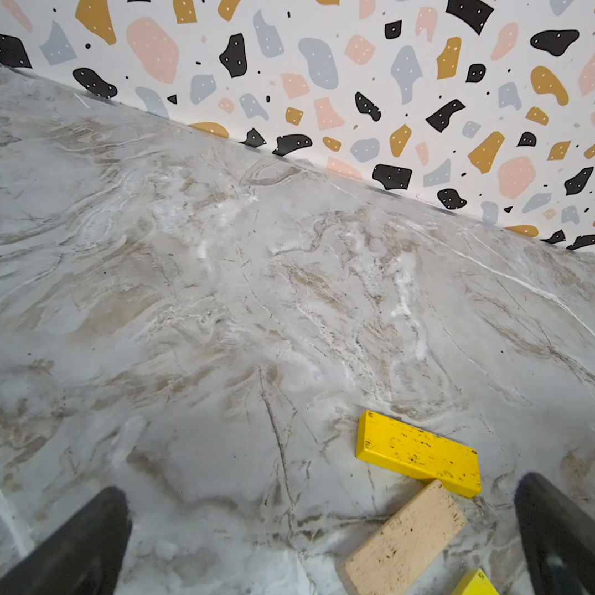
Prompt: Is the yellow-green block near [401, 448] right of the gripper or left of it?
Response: Right.

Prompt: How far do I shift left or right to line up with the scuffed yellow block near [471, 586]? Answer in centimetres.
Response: 9.8 cm right.

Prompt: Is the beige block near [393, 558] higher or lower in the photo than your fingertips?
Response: Lower.

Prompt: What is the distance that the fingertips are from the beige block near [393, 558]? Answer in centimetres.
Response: 16.1 cm.

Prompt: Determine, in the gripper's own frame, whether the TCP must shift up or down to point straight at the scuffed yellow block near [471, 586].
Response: Down.

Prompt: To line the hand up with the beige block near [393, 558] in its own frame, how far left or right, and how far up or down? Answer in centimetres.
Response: 5.0 cm right / 13.9 cm down.

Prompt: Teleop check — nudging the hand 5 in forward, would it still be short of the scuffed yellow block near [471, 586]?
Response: Nope.

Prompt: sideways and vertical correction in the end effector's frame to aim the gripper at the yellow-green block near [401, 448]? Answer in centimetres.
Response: 6.5 cm right / 12.0 cm down.

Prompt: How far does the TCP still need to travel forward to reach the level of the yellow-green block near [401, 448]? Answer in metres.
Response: 0.124 m.

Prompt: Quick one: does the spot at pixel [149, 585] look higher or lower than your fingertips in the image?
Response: Lower.

